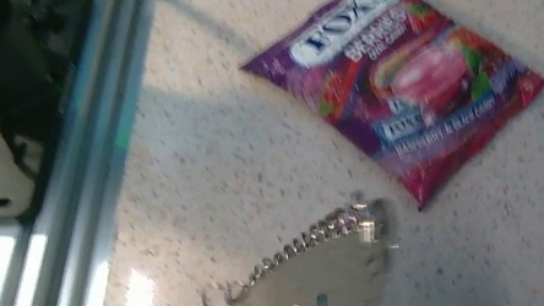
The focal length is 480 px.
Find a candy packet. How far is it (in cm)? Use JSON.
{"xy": [413, 86], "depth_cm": 30.0}
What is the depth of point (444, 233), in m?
0.287
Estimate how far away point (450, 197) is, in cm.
29.8
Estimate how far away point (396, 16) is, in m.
0.324
